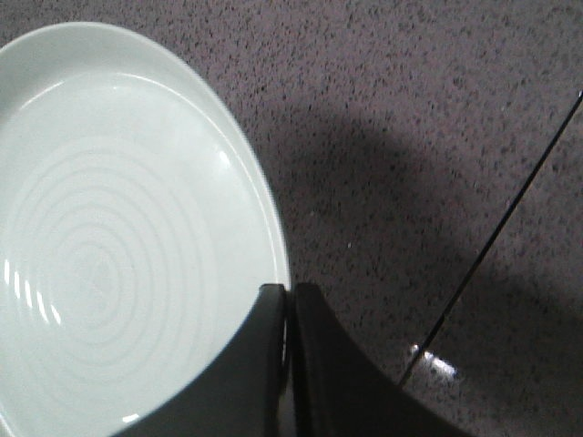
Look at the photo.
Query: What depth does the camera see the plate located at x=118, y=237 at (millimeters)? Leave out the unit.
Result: 115
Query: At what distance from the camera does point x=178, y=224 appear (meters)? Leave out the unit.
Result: 0.129
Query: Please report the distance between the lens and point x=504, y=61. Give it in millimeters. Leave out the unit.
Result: 241
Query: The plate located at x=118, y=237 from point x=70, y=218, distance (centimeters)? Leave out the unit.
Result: 5.4
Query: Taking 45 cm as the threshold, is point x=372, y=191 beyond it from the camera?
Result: nope
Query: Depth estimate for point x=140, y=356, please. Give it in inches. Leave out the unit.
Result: 4.1
